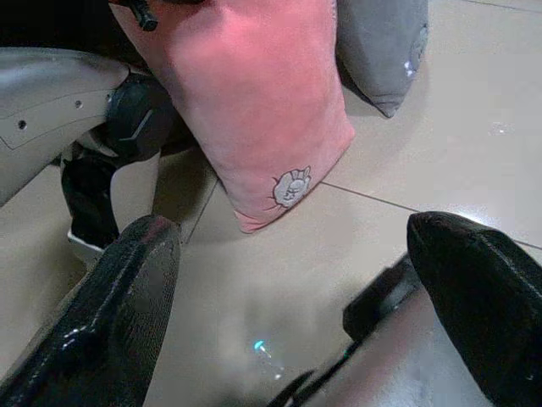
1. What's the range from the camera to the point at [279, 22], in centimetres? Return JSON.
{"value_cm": 29.9}
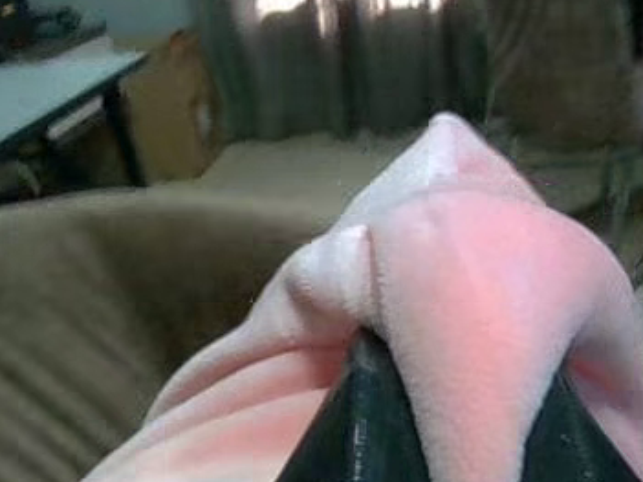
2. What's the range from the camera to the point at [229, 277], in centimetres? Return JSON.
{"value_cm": 53.4}
